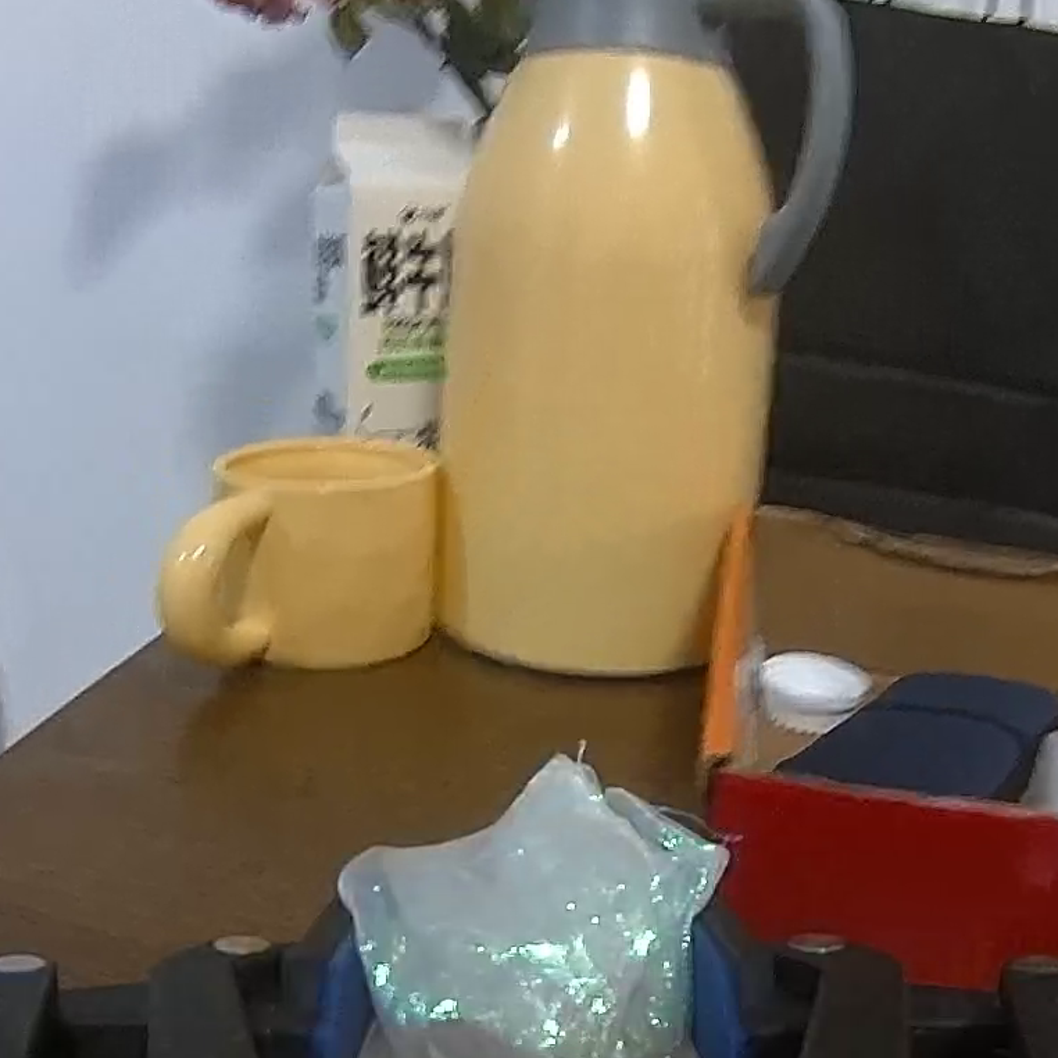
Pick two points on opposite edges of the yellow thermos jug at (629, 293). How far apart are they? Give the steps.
Real size ≈ 13.0 cm
Edges: (456, 249), (773, 330)
Size in pixels = √((773 - 456)² + (330 - 249)²) = 327 px
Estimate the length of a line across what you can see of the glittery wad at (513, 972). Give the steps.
Real size ≈ 3.9 cm
Edges: (371, 987), (687, 954)
Size in pixels = √((687 - 371)² + (987 - 954)²) = 318 px
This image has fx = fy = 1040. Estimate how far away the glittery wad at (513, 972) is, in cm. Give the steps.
Distance = focal length × real size / size in pixels = 1040 × 3.9 / 318 = 12.8 cm
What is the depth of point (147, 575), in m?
0.76
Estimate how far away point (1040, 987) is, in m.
0.09
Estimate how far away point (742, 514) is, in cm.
39.2
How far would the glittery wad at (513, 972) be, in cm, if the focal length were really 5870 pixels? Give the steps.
Distance = focal length × real size / size in pixels = 5870 × 3.9 / 318 = 72.0 cm
